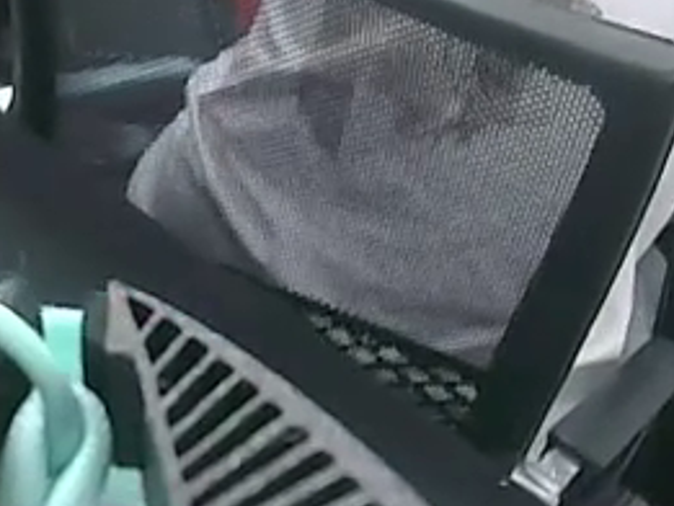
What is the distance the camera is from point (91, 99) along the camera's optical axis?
0.792 meters

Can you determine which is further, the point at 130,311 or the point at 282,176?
the point at 282,176

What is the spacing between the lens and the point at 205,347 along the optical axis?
121 mm

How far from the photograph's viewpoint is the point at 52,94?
78.9 centimetres

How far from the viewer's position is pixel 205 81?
2.464 ft

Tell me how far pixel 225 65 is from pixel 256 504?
65.3 cm

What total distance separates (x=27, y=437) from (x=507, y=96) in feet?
1.715

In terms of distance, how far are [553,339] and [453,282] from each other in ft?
0.207

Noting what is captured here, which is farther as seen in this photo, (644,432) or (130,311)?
(644,432)

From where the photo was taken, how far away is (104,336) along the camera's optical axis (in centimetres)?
12.2

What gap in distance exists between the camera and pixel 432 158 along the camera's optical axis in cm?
66.1

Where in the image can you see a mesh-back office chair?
(437, 140)

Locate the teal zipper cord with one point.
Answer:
[42,442]

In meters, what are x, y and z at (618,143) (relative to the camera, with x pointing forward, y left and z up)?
(0.559, -0.127, 0.051)

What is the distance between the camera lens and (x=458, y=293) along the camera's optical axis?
68.2cm

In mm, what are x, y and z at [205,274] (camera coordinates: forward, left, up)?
(555, 62, -11)

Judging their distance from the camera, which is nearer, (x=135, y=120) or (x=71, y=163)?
(x=71, y=163)

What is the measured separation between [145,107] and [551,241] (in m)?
0.311

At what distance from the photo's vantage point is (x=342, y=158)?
69.2 cm
